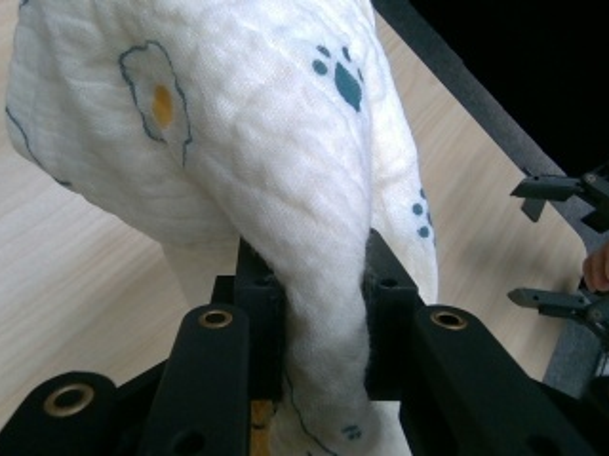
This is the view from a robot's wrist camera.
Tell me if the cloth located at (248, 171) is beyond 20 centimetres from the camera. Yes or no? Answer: No
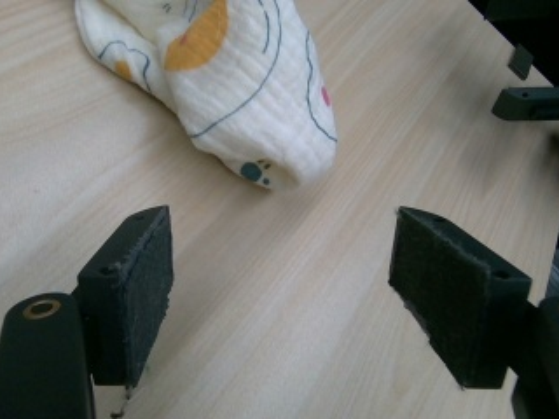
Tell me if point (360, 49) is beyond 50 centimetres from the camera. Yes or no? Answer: No
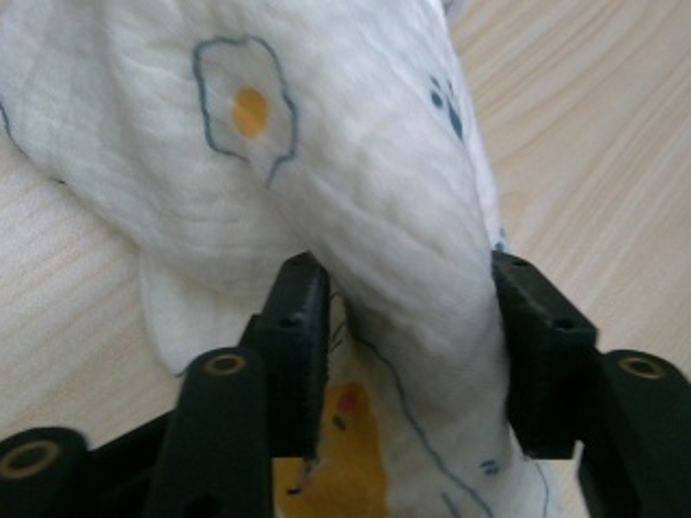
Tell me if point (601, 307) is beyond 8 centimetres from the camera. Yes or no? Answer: Yes
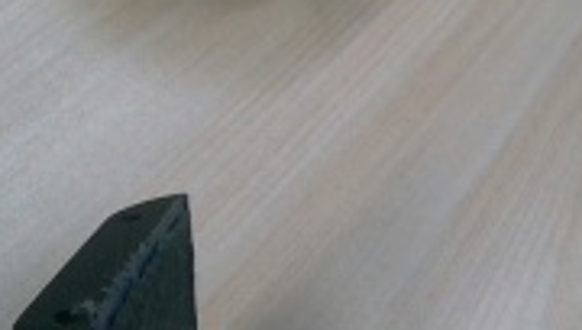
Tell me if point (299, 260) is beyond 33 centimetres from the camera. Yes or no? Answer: No
